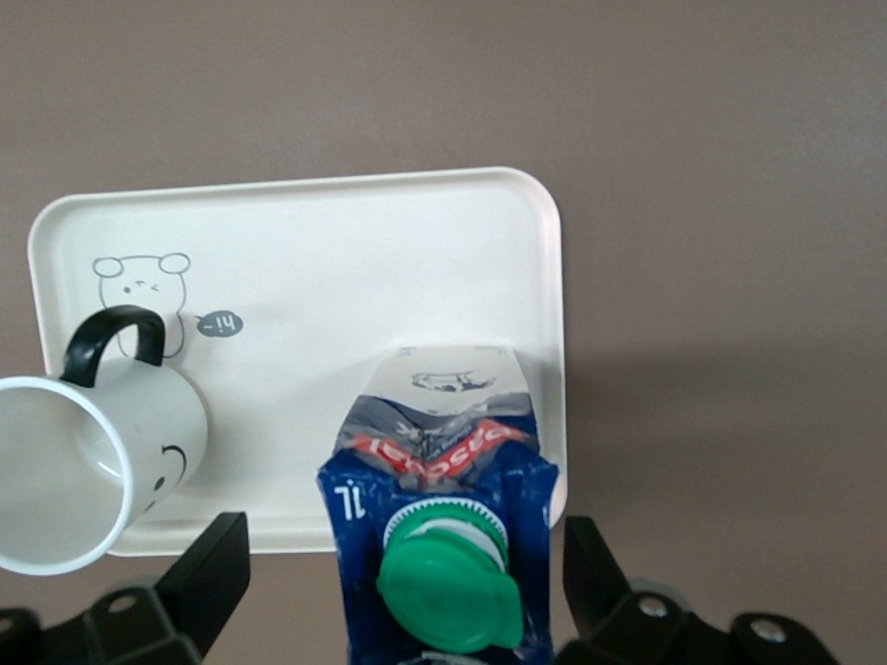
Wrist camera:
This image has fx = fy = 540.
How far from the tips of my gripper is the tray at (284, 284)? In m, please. about 0.194 m
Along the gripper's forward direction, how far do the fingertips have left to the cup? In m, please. about 0.139 m
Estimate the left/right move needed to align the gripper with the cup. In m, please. 0.189 m left
